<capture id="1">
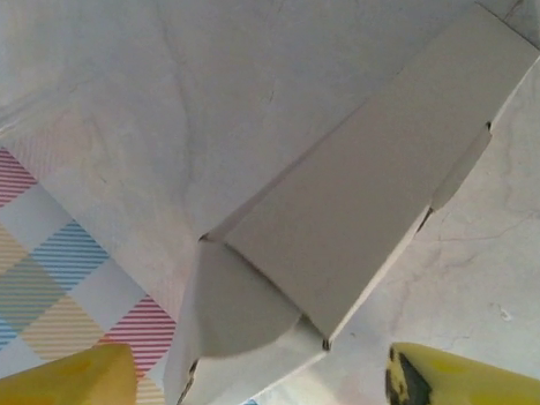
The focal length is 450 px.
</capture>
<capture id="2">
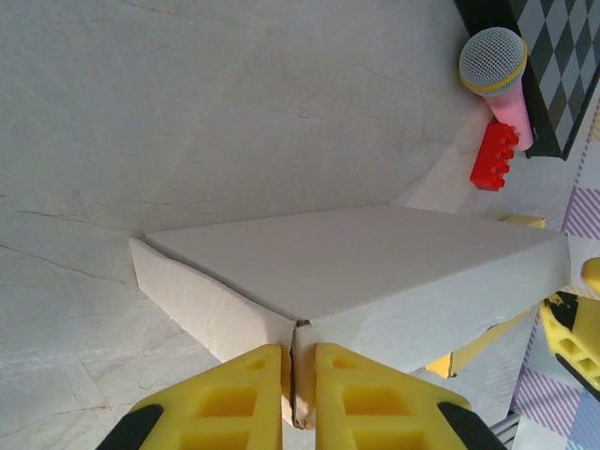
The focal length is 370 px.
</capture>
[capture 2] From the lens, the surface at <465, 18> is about 317 millimeters away.
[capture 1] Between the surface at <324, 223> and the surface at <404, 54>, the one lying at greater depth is the surface at <404, 54>.
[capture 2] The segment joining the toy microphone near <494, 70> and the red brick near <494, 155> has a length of 104 millimeters.
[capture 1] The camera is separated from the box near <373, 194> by 103 millimeters.
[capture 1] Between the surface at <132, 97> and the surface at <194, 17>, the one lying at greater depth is the surface at <132, 97>.
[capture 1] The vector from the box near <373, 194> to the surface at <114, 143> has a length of 354 millimeters.
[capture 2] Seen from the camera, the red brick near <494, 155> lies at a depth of 375 millimeters.
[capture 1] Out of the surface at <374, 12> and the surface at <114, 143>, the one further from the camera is the surface at <114, 143>.
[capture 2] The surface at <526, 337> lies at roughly 617 millimeters from the camera.
